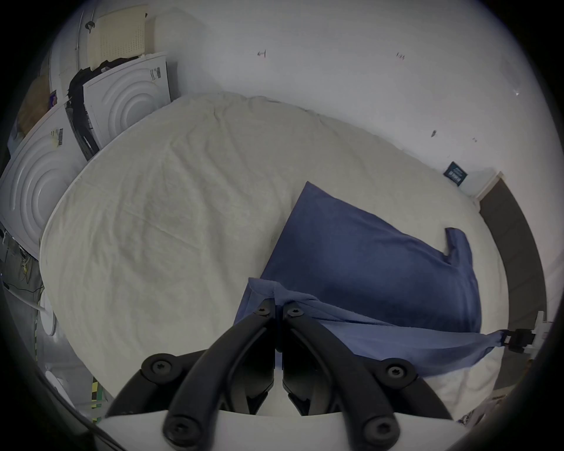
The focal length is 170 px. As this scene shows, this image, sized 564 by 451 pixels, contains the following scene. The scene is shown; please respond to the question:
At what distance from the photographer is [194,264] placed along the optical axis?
223mm

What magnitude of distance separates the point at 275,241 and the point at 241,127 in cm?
40.5

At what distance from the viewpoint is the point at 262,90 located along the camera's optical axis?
71.4cm

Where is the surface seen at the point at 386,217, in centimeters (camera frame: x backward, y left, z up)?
(-33.9, -24.2, 2.1)

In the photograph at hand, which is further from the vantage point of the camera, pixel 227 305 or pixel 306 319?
pixel 227 305

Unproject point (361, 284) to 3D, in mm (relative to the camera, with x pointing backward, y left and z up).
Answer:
(-243, -129, -94)

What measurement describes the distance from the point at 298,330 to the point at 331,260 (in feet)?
0.656

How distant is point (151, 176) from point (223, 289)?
0.315 metres

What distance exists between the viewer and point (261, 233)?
26.7 cm

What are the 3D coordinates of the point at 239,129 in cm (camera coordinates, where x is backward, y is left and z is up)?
(-45.0, 13.2, 30.0)

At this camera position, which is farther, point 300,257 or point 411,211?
point 411,211

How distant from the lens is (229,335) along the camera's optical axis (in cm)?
6.4

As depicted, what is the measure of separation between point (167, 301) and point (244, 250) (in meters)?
0.141

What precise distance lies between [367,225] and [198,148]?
1.457ft

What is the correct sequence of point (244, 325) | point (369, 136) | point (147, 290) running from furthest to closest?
point (369, 136) → point (147, 290) → point (244, 325)

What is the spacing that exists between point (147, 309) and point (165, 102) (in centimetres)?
119.8

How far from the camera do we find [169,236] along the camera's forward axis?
0.238 m

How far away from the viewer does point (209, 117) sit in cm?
49.0

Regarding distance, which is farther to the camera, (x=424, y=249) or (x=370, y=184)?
(x=370, y=184)

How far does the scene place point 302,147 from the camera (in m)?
0.437

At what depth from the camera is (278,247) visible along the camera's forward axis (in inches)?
10.05

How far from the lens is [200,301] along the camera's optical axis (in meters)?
0.198

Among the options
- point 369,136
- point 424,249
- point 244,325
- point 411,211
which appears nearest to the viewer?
point 244,325
